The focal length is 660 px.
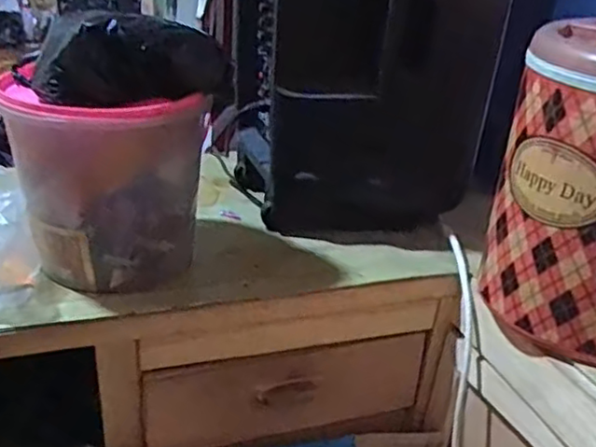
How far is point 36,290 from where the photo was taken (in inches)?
31.91

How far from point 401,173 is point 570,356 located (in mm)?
333

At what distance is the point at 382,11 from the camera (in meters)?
0.864

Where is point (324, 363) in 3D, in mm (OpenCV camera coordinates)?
(35, 197, 911)

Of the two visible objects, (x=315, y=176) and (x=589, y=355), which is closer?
(x=589, y=355)

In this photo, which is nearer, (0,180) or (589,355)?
(589,355)

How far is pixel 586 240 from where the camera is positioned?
0.704m

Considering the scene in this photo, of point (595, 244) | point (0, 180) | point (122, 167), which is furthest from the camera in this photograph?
point (0, 180)

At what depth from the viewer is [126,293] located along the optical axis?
0.816 metres

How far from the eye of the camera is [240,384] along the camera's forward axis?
2.848 feet

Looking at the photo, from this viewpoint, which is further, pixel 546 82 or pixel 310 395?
pixel 310 395

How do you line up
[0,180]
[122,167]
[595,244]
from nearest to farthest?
[595,244] → [122,167] → [0,180]

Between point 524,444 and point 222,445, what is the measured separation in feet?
1.309

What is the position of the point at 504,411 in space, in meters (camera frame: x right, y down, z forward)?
(0.270, 0.250, 0.880)

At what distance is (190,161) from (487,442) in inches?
21.92

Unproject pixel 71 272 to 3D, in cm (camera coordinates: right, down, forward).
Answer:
(-27.9, 6.1, 78.3)

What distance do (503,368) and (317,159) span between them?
36.9cm

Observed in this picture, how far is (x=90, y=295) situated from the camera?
0.792m

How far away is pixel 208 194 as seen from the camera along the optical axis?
1.147m

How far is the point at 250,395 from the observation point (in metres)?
0.874

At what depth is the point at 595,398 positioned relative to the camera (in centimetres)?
71.2

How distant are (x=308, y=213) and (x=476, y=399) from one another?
35.0 cm

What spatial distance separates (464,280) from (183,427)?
17.16 inches
